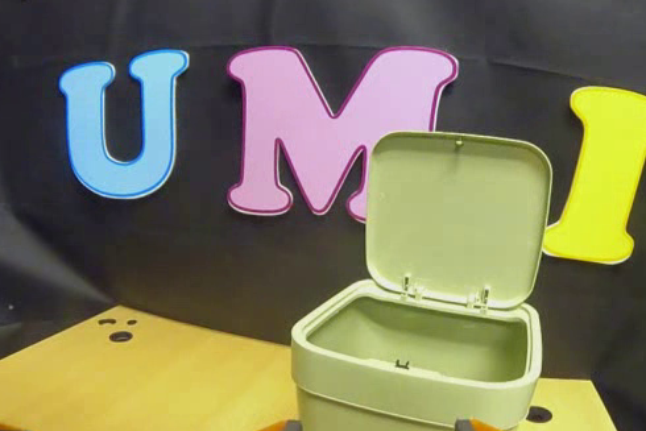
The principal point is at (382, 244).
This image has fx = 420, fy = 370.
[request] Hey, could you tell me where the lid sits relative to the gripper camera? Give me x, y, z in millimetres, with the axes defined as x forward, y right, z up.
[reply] 427, 81, 73
